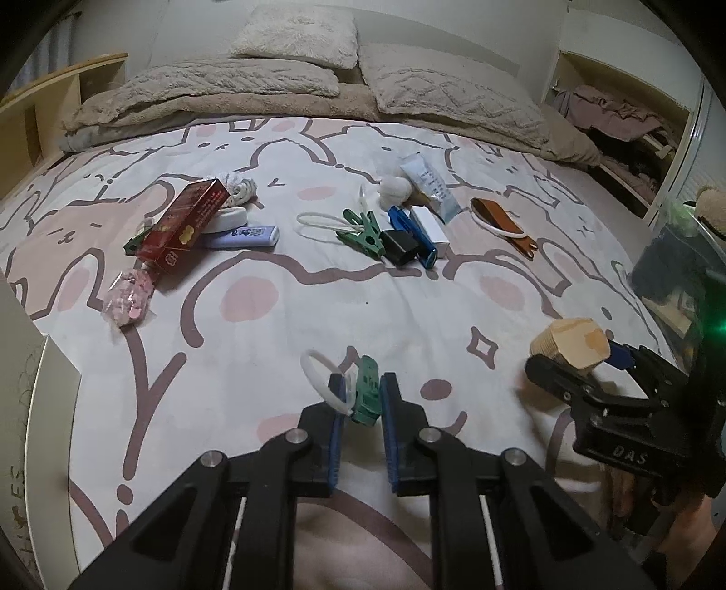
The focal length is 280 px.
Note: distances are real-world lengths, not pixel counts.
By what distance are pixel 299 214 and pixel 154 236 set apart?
0.142m

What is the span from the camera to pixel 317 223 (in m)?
0.257

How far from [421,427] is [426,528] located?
0.265 ft

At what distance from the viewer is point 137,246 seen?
20.4cm

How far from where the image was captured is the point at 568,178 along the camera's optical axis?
0.647m

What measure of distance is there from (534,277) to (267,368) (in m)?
0.288

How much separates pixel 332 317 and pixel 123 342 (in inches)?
6.43

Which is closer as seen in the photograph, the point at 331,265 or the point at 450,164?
the point at 331,265

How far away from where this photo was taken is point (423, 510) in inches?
4.60

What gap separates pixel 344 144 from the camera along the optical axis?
423 mm

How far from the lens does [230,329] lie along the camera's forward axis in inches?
6.89

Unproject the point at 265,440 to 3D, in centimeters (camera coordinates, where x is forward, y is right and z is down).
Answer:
(13.3, -5.1, 6.9)

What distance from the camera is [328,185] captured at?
0.310 m

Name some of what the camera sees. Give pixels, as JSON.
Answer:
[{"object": "ridged green plastic clothespin", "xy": [366, 394]}]

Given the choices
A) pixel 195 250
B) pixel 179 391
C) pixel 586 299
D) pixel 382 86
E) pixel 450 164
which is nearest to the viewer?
pixel 179 391

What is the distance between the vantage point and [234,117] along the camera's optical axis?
0.506 m

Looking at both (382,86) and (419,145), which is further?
(382,86)

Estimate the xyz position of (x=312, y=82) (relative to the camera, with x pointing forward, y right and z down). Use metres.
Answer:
(0.524, -0.119, -0.580)
